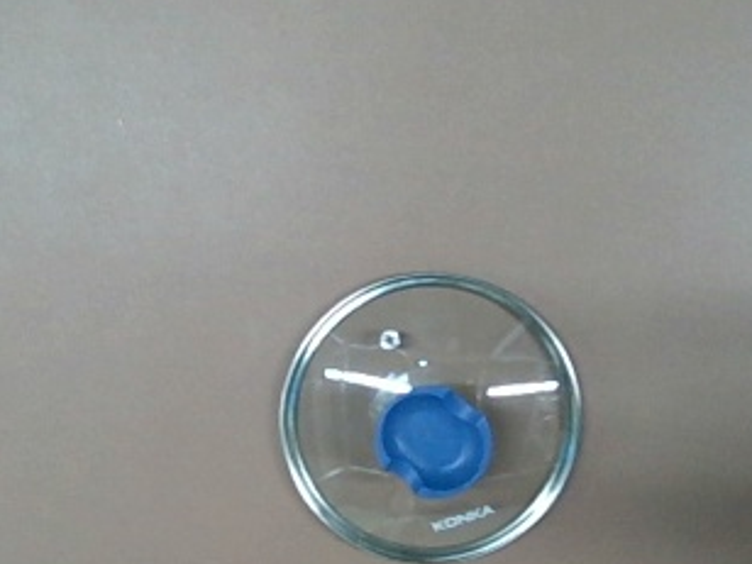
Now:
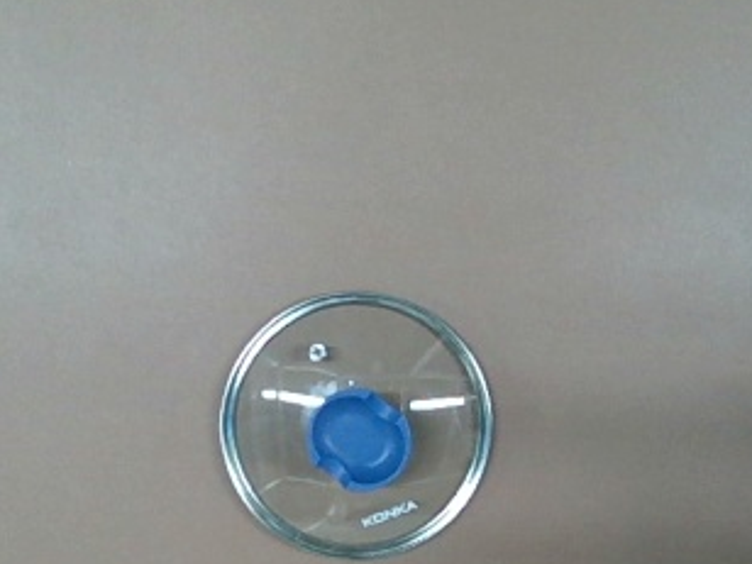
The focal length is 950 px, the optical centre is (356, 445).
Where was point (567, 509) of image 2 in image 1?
[659, 515]
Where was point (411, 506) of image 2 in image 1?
[487, 511]
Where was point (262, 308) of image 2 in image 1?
[330, 287]
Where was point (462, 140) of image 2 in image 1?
[561, 100]
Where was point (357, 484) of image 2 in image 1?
[430, 490]
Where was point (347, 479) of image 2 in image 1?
[419, 485]
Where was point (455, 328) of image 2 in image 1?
[543, 314]
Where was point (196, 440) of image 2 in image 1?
[252, 423]
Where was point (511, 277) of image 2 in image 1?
[609, 257]
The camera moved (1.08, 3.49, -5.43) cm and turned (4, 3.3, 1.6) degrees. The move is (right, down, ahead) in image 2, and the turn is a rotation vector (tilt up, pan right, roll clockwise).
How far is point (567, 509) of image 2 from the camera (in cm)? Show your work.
In image 1: (659, 515)
Lens distortion: small
With the camera's turn undone = (659, 515) rotated by (-4, -3.3, -1.6) degrees = (604, 573)
Shift in y = 573 - 509 = 64 px
Pixels from centre = 573 - 445 = 128 px
Depth = (focal length * move down - pixels from centre * move ahead) / shift = (950 * 3.49 - 128 * (-5.43)) / 64 = (3315.5 - (-695.04)) / 64 = 4010.54 / 64 = 62.7 cm
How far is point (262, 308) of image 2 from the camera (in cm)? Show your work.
In image 1: (330, 287)
Lens distortion: small
With the camera's turn undone = (330, 287) rotated by (-4, -3.3, -1.6) degrees = (272, 356)
Shift in y = 356 - 308 = 48 px
Pixels from centre = 356 - 445 = -89 px
Depth = (focal length * move down - pixels from centre * move ahead) / shift = (950 * 3.49 - (-89) * (-5.43)) / 48 = (3315.5 - 483.27) / 48 = 2832.23 / 48 = 59.0 cm
